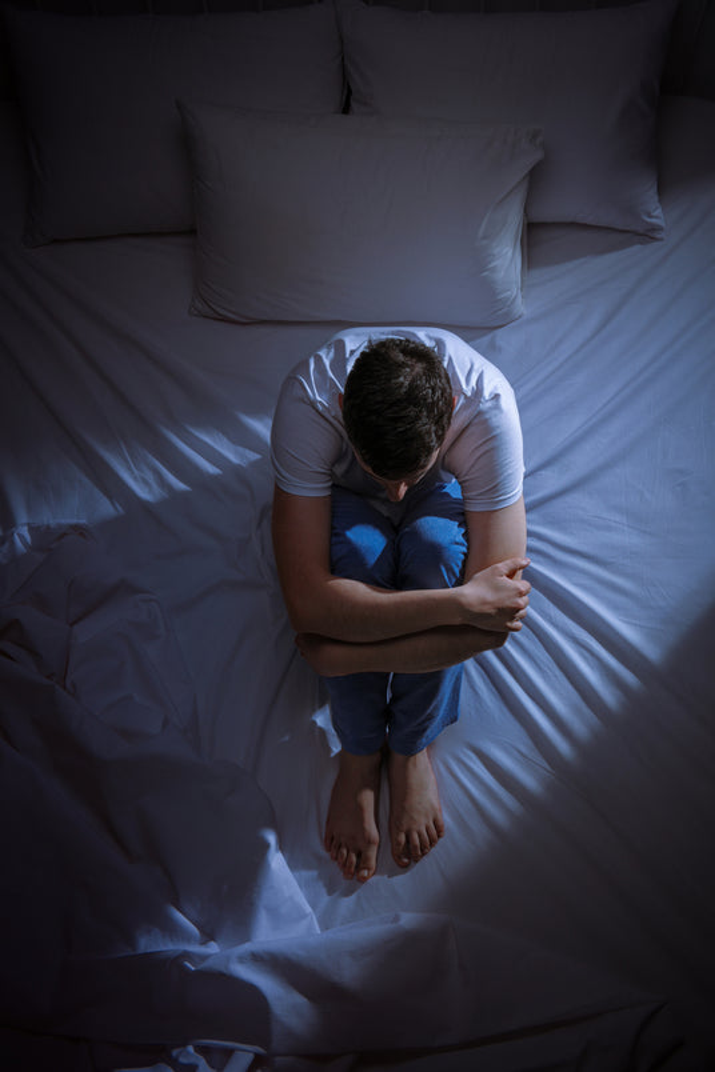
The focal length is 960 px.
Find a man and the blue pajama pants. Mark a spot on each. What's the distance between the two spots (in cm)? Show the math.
Man: at (396, 556), depth ≈ 179.5 cm
Blue pajama pants: at (396, 568), depth ≈ 179.8 cm
Difference in the image plane ≈ 2.3 cm
Depth difference = 179.8 − 179.5 = 0.3 cm
Straight-line distance = √(difference in the image plane² + depth difference²) = √(2.3² + 0.3²) = 2.3 cm
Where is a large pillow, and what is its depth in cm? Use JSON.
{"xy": [358, 218], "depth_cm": 214.9}
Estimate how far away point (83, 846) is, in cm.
157.4
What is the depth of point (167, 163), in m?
2.29
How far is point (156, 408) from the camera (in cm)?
217.0
